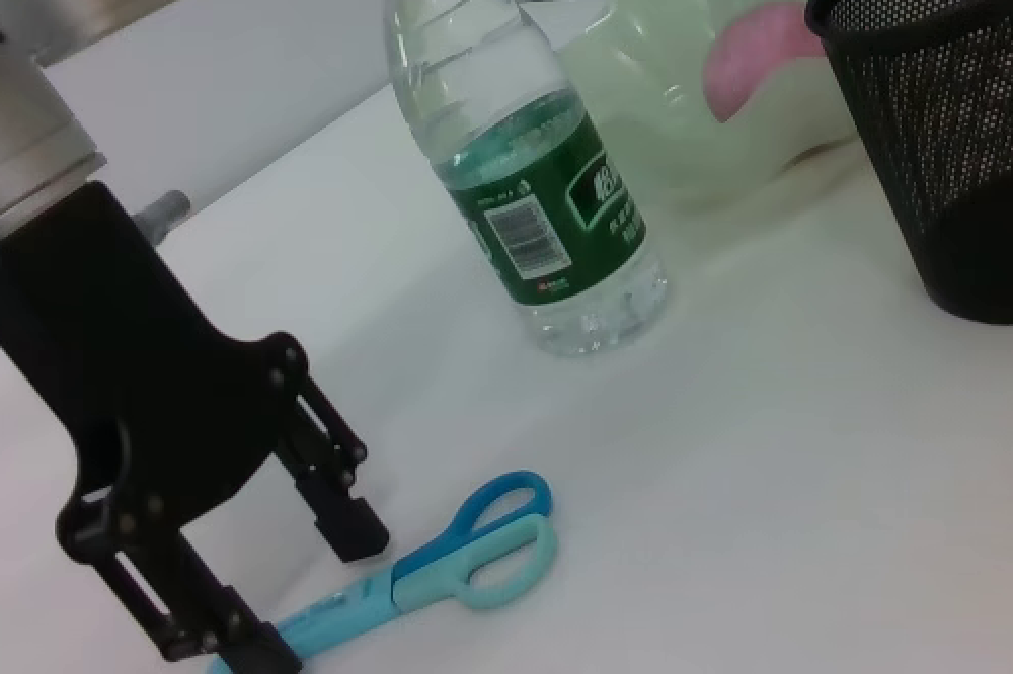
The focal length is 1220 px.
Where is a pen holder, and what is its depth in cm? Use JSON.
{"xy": [973, 37], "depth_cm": 32.5}
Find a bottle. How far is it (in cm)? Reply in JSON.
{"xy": [501, 126], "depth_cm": 42.1}
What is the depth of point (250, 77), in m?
0.916
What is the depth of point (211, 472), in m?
0.336
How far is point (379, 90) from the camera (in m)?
0.971
